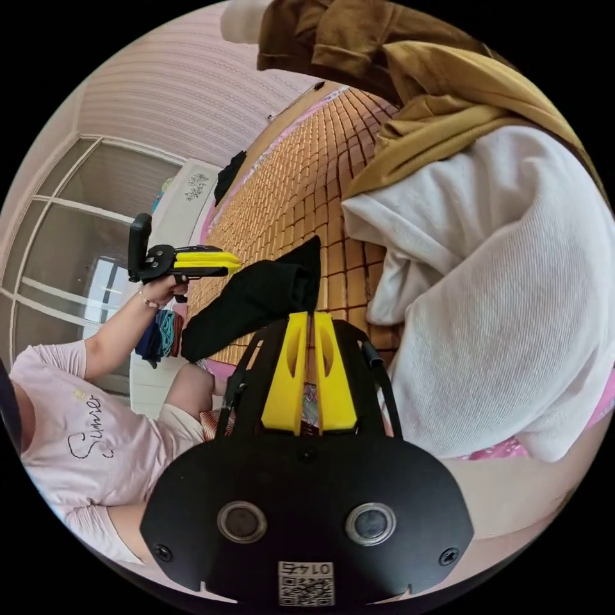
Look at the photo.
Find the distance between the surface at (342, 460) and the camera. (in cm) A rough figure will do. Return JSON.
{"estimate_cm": 4}
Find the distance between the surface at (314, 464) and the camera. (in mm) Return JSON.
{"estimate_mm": 42}
